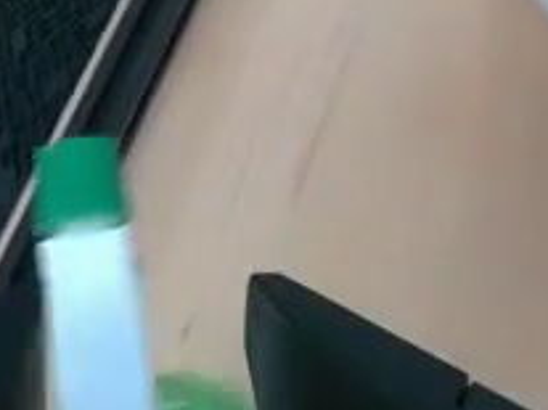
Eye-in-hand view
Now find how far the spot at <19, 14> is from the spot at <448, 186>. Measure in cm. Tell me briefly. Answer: The spot at <448, 186> and the spot at <19, 14> are 44.7 cm apart.
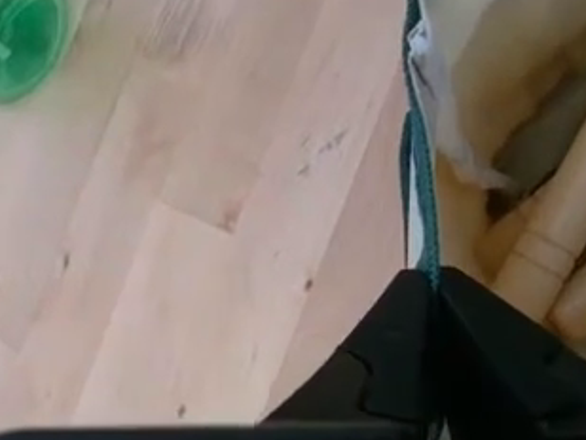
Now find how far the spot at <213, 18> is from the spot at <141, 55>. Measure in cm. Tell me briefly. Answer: The spot at <141, 55> and the spot at <213, 18> are 4.5 cm apart.
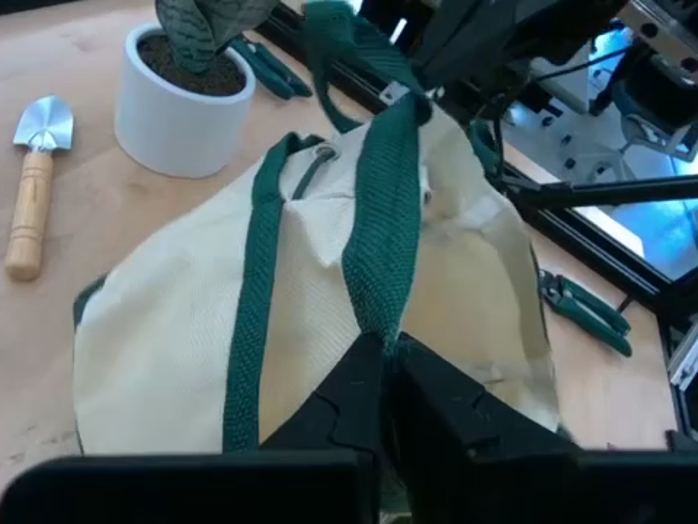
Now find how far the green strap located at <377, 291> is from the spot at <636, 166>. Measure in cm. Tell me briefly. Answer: The spot at <636, 166> and the green strap located at <377, 291> are 387.3 cm apart.
